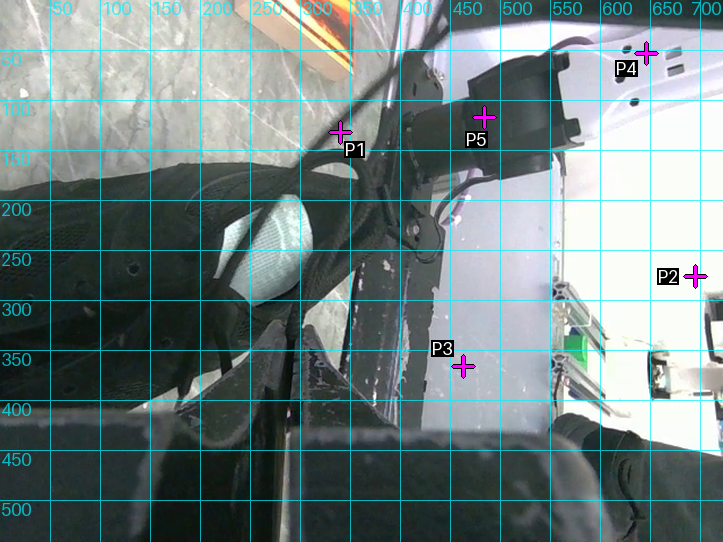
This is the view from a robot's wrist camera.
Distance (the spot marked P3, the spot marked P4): 31.9 cm.
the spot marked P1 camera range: 38.9 cm.
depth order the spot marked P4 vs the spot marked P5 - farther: The spot marked P5.
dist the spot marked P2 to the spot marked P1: 206.2 cm.
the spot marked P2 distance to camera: 198.9 cm.
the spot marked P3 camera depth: 52.6 cm.
